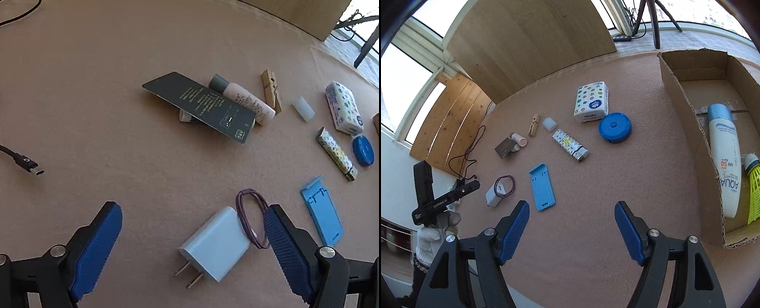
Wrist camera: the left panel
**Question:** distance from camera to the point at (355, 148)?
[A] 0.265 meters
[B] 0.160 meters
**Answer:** A

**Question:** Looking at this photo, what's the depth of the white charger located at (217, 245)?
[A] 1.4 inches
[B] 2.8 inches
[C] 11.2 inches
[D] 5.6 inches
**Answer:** D

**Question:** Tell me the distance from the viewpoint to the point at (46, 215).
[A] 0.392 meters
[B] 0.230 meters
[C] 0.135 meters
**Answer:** C

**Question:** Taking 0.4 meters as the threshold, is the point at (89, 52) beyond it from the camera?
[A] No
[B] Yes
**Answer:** A

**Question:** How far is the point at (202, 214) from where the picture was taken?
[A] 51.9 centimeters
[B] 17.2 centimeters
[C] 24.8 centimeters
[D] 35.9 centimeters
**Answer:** B

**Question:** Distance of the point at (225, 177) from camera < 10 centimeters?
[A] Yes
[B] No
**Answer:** B

